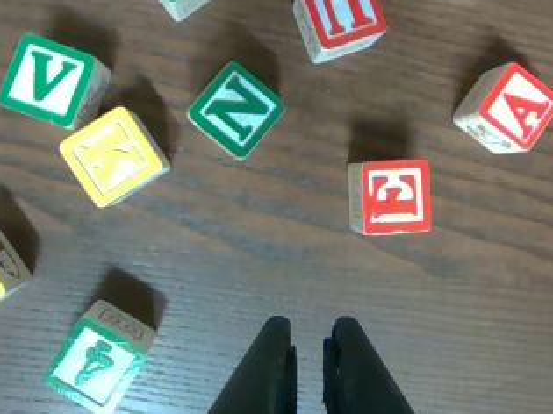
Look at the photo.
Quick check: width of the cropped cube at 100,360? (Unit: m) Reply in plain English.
I'd say 0.030 metres.
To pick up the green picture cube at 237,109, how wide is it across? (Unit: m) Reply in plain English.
Around 0.030 metres, I'd say.
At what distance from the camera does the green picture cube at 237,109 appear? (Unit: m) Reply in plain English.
I'd say 0.230 metres.
